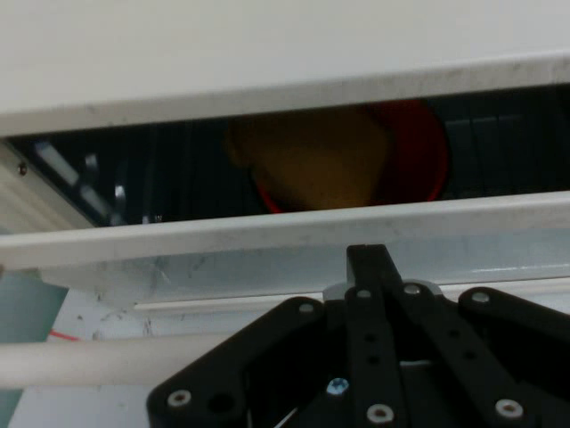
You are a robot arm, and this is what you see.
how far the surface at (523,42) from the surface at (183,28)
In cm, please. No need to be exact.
Approximately 13cm
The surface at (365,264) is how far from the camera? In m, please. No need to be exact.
Approximately 0.17m
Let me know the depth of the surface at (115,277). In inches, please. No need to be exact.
Approximately 15in
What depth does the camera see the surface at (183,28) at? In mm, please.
Approximately 219mm
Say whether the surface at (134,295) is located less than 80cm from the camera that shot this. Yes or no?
Yes
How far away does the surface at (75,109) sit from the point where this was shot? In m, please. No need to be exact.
Approximately 0.21m
